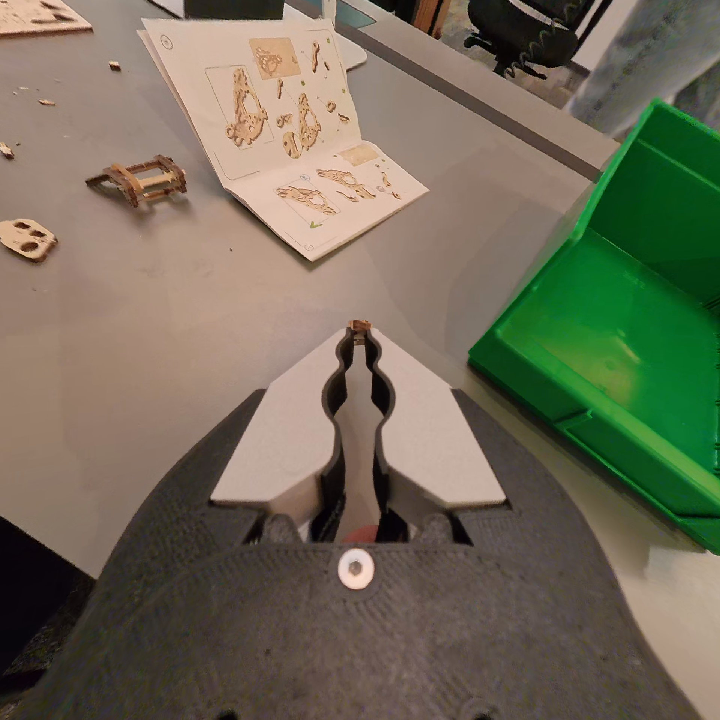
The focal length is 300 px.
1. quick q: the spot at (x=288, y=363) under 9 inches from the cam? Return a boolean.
True
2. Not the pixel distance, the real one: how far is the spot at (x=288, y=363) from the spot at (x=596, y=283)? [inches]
11.7 inches
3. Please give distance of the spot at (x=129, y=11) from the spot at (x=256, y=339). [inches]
16.1 inches
